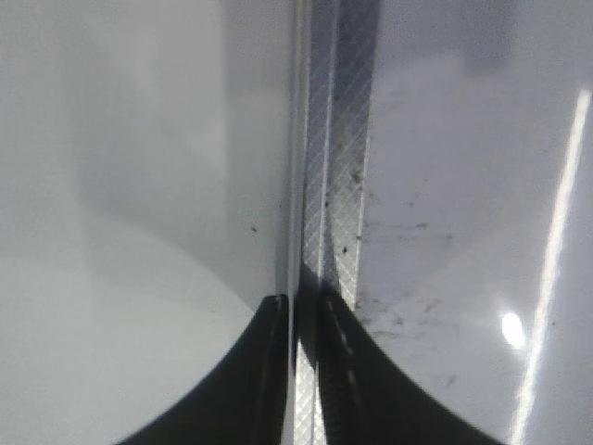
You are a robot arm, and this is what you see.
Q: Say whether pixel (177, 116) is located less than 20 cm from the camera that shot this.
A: yep
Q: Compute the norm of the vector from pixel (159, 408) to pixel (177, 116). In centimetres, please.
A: 9.3
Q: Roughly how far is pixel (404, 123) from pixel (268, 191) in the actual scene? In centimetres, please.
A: 4.2
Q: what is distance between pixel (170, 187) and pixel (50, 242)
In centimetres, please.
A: 3.4
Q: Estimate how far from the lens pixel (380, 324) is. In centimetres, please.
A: 14.1
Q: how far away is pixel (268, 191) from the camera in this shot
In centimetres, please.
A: 13.0
